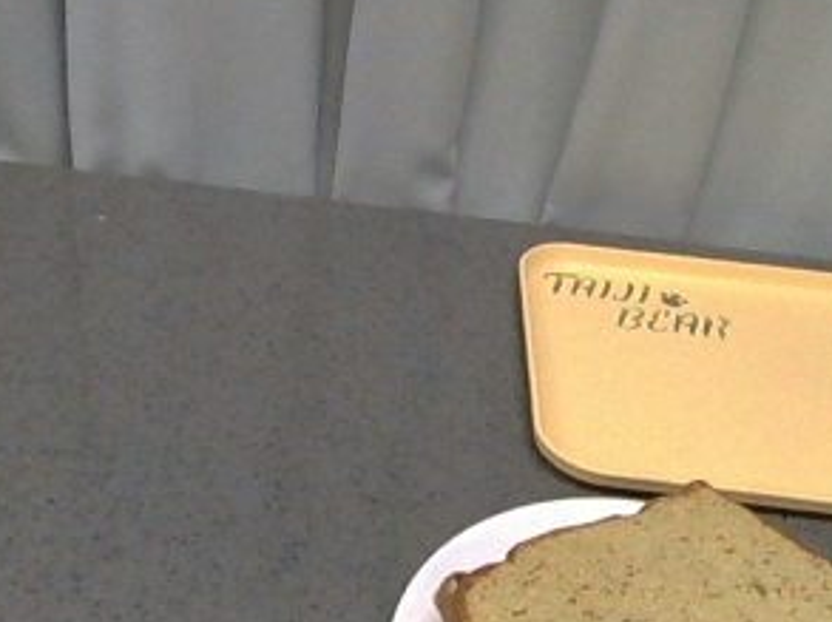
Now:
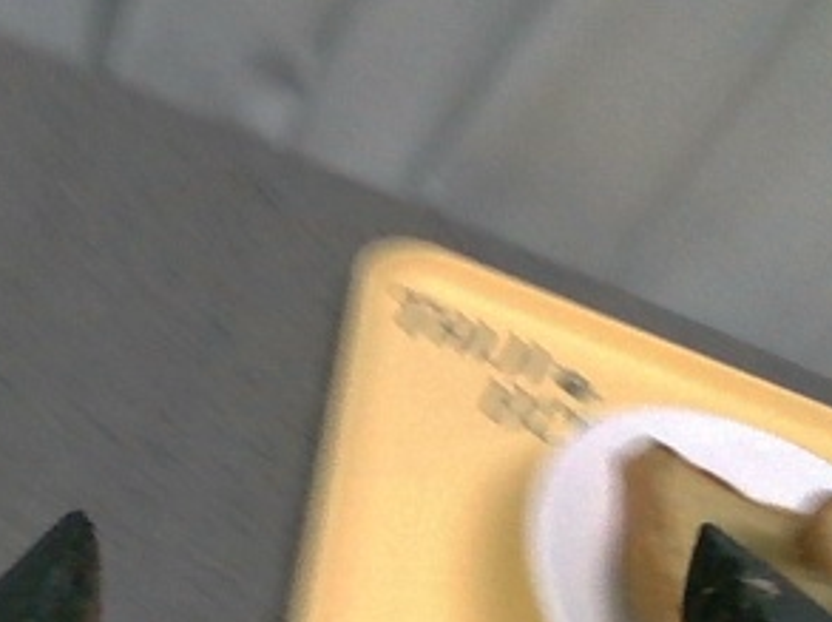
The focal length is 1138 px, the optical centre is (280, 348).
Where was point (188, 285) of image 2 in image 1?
[419, 300]
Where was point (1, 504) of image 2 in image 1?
[361, 417]
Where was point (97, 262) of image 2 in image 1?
[363, 300]
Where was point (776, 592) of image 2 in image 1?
on the gripper
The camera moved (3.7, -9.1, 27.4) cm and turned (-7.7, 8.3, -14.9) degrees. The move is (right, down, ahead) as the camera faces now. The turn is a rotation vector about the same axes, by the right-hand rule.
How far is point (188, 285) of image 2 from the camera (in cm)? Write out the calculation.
Match in image 1: (419, 300)
Lens distortion: small
Without the rotation = (419, 300) rotated by (7.7, -8.3, 14.9) degrees = (283, 164)
Disparity in y = 164 − 285 = -121 px
Pixels from centre = 164 − 348 = -184 px
Depth = (focal length × move down − pixels from centre × move ahead) ÷ disparity = (1138 × (-9.1) − (-184) × 27.4) ÷ (-121) = (-10355.8 − (-5041.6)) ÷ (-121) = -5314.2 ÷ (-121) = 43.9 cm
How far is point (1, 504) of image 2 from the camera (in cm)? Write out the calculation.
Match in image 1: (361, 417)
Lens distortion: small
Without the rotation = (361, 417) rotated by (7.7, -8.3, 14.9) degrees = (197, 262)
Disparity in y = 262 − 504 = -242 px
Pixels from centre = 262 − 348 = -86 px
Depth = (focal length × move down − pixels from centre × move ahead) ÷ disparity = (1138 × (-9.1) − (-86) × 27.4) ÷ (-242) = (-10355.8 − (-2356.4)) ÷ (-242) = -7999.4 ÷ (-242) = 33.1 cm
